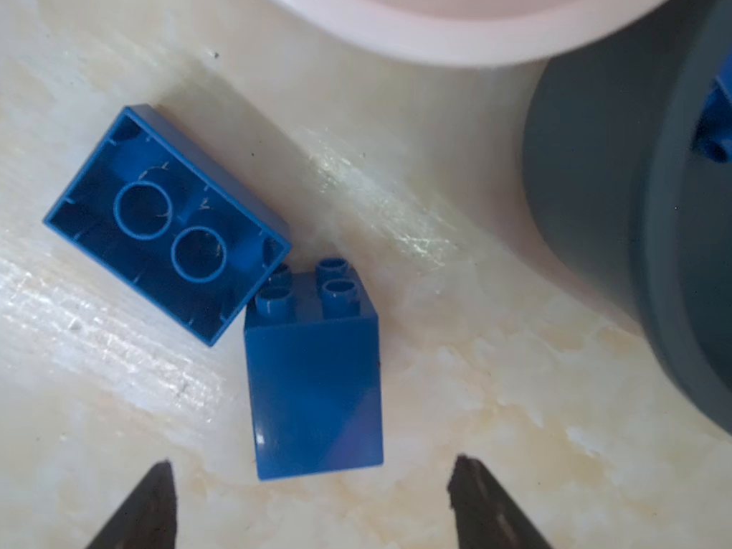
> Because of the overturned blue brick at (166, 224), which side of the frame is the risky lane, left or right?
Left.
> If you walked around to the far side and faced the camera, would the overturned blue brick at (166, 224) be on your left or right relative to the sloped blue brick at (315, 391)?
Right.
